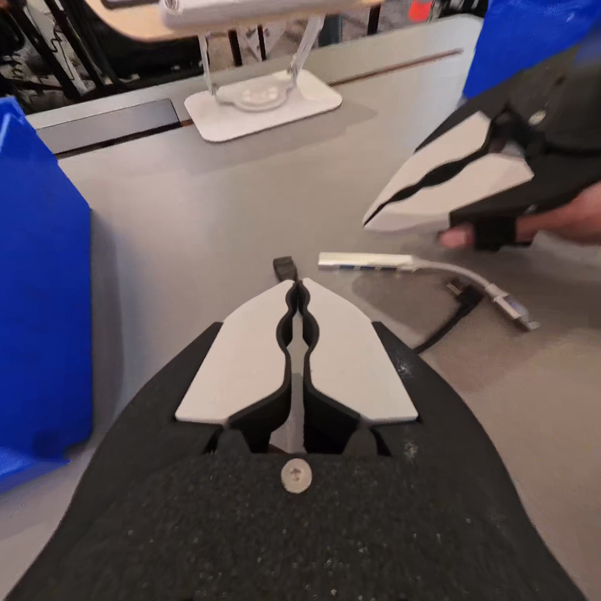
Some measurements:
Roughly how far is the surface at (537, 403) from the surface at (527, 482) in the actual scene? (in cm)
It's about 5.0 cm.
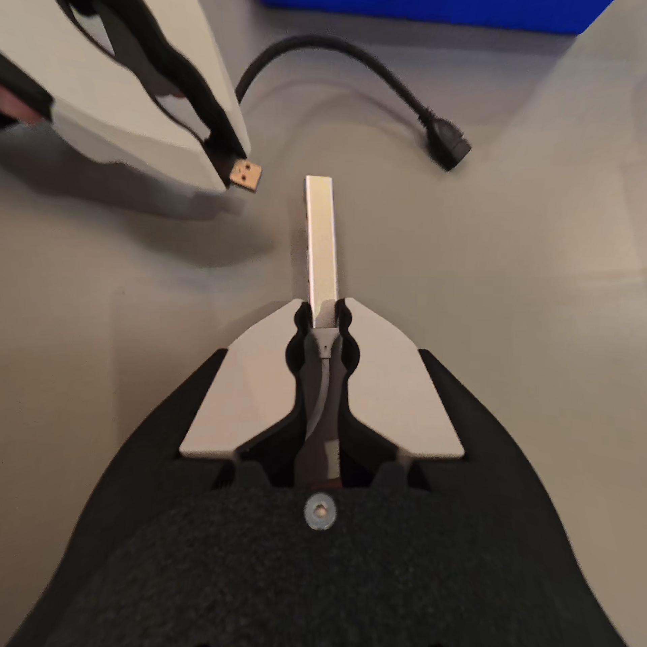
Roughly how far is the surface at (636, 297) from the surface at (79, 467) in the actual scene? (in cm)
It's about 35.1 cm.
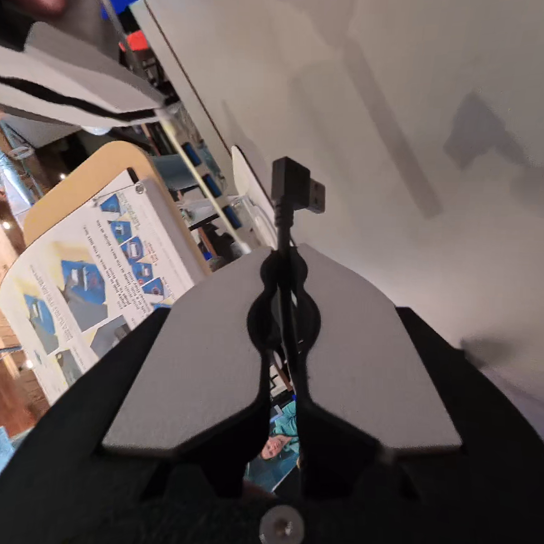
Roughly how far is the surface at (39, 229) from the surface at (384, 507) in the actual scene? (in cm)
It's about 57.8 cm.
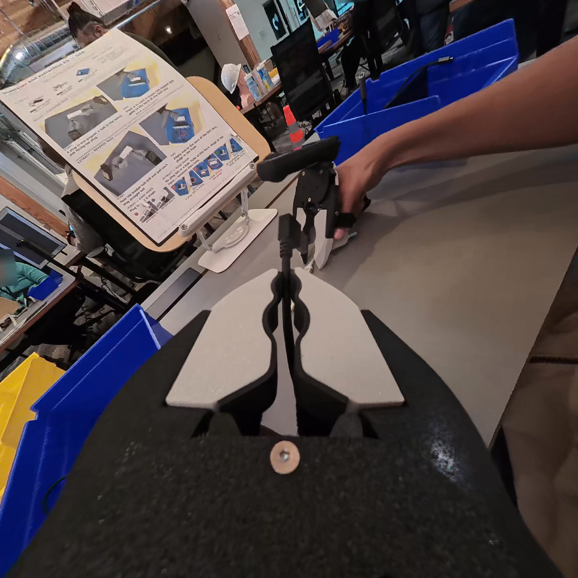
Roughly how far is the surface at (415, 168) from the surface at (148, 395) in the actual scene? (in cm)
It's about 52.0 cm.
